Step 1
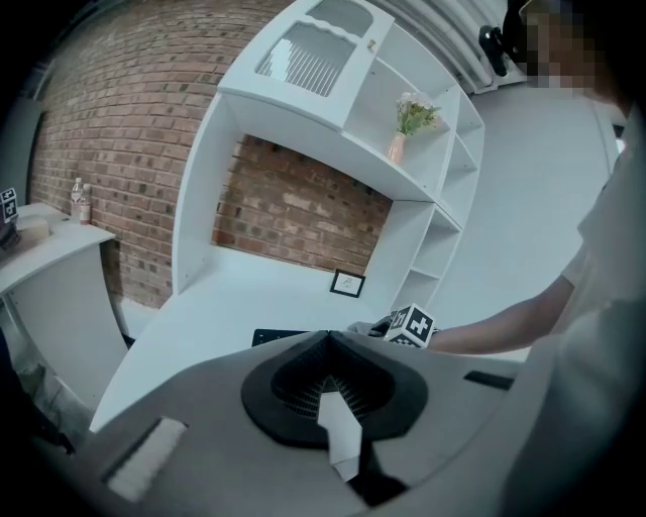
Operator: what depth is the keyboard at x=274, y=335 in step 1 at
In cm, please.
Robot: 31.7 centimeters
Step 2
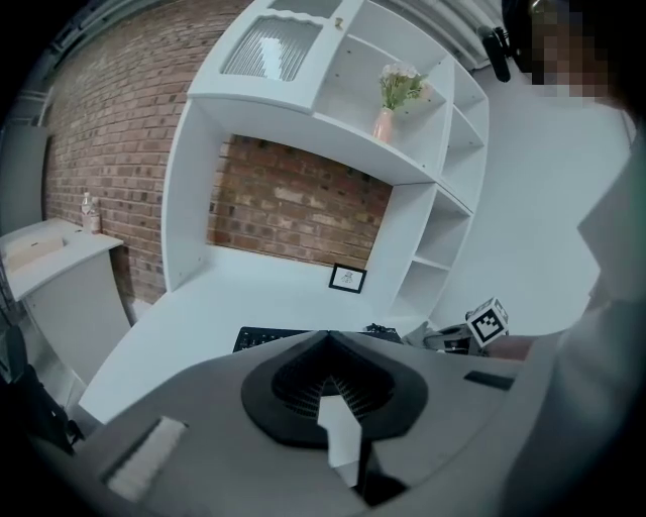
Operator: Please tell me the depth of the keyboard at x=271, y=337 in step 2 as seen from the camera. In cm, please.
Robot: 30.8 centimeters
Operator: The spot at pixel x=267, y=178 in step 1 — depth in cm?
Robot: 55.3 centimeters
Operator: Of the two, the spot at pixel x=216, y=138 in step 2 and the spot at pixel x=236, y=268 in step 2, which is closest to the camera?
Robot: The spot at pixel x=216, y=138 in step 2
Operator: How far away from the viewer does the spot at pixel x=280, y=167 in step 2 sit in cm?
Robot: 55.3 centimeters
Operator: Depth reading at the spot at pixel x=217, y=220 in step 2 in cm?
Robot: 55.7 centimeters
